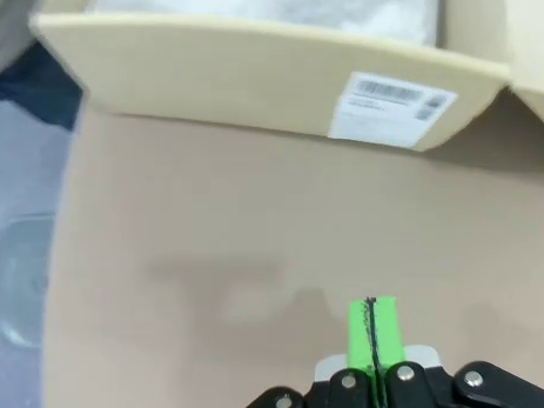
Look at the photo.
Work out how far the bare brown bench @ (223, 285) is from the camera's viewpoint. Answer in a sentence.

The bare brown bench @ (223, 285) is at a depth of 25.5 centimetres.

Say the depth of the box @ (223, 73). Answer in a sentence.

The box @ (223, 73) is at a depth of 19.5 centimetres.

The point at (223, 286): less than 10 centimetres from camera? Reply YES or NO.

NO

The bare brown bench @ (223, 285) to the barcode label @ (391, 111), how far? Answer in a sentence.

As the crow flies, the bare brown bench @ (223, 285) to the barcode label @ (391, 111) is 14.0 centimetres.

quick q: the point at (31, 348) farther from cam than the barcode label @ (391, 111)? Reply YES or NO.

YES

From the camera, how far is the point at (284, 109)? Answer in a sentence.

In this image, the depth of the point at (284, 109) is roughly 23.1 centimetres.

